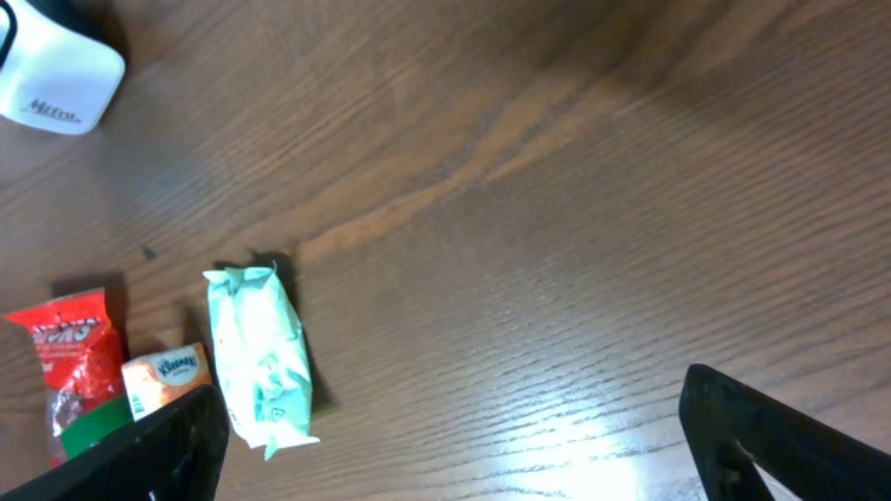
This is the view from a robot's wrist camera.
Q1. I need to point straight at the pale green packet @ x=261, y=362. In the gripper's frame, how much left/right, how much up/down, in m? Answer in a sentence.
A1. Move 0.120 m to the left and 0.120 m down.

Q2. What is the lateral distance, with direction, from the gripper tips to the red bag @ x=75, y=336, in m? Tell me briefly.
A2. About 0.297 m to the left.

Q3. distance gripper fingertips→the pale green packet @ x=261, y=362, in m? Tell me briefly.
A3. Looks like 0.237 m.

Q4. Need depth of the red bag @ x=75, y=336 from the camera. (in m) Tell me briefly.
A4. Roughly 0.362 m from the viewpoint.

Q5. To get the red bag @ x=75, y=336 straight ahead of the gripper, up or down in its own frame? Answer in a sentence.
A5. To aim directly at the red bag @ x=75, y=336, the end effector must shift, in its own frame, down.

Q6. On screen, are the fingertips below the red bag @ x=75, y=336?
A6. Yes.

